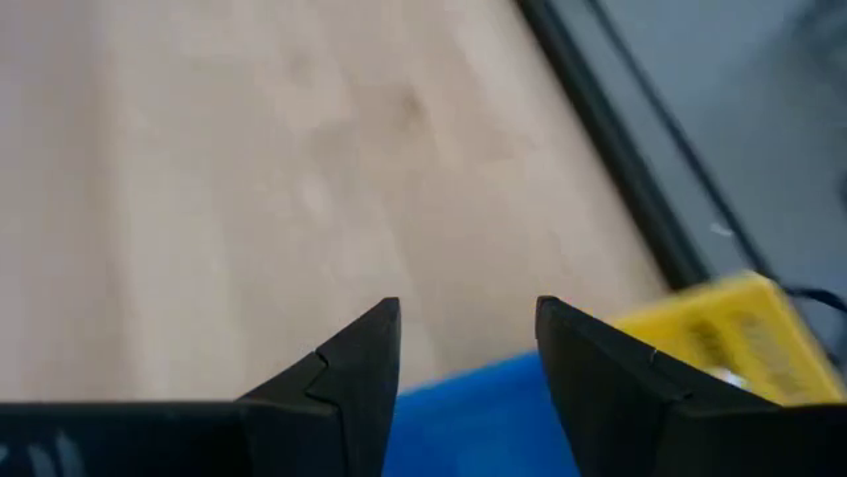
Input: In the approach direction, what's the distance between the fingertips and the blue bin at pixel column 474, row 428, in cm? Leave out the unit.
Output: 7.2
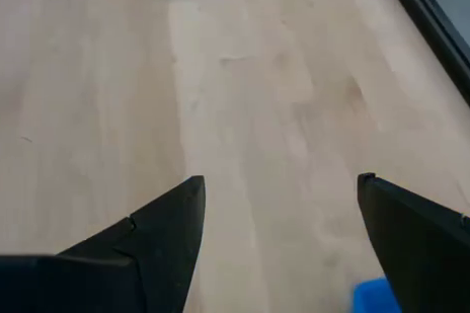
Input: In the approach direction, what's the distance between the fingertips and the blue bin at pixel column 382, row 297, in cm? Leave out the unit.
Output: 5.1
